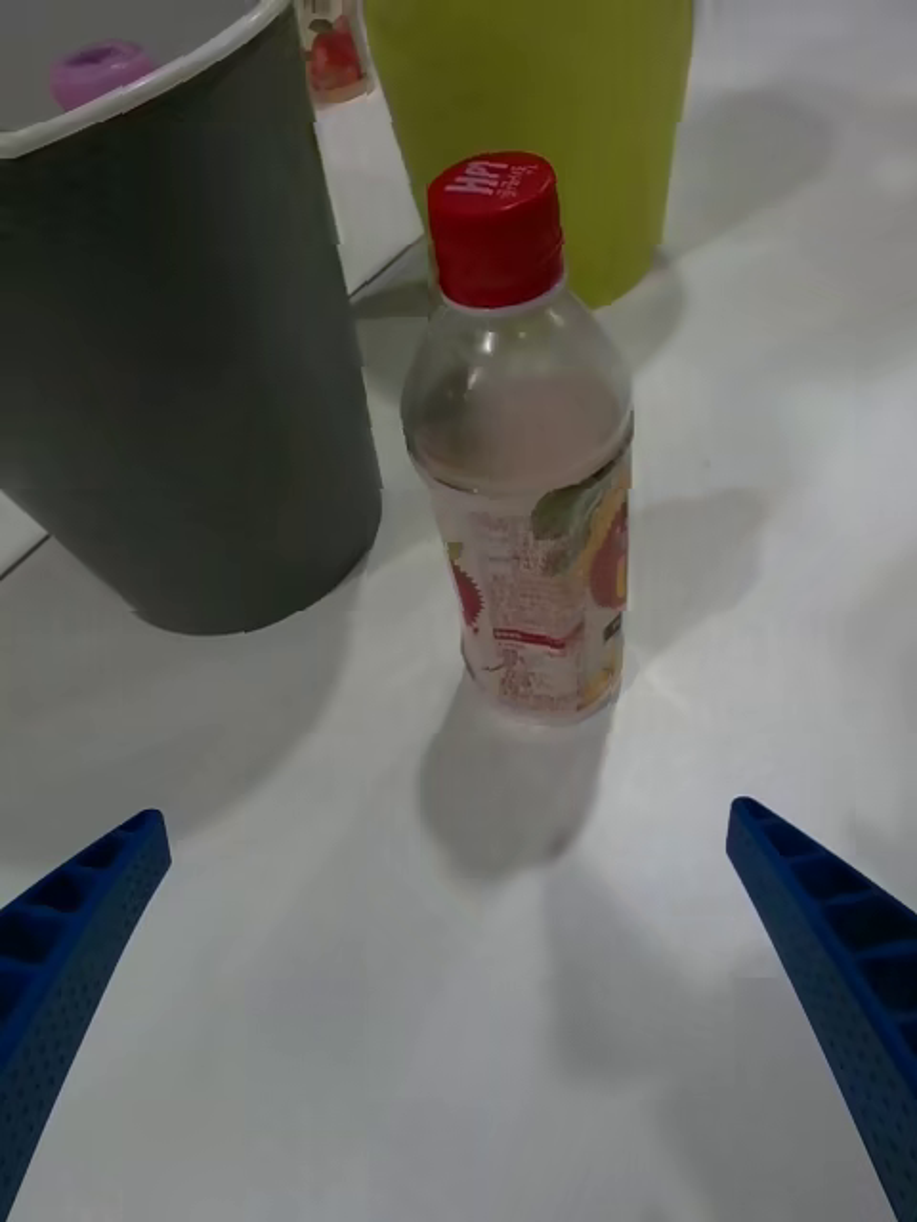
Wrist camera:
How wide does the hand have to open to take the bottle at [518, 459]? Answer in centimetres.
~6.4 centimetres
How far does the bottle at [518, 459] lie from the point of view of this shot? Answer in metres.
~0.199 metres
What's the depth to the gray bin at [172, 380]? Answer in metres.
~0.249 metres
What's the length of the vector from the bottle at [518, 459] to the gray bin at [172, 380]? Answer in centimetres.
~12.7 centimetres
